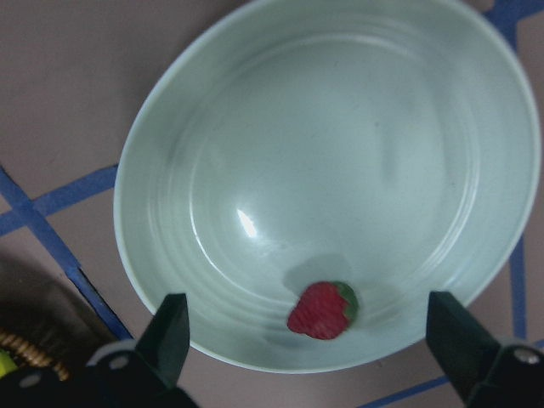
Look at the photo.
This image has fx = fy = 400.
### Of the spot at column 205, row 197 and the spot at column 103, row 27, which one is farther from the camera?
The spot at column 205, row 197

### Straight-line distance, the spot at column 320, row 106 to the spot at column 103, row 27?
3.7 inches

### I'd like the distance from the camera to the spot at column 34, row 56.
6.2 inches

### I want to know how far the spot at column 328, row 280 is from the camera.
8.7 inches

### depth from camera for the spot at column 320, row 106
6.9 inches

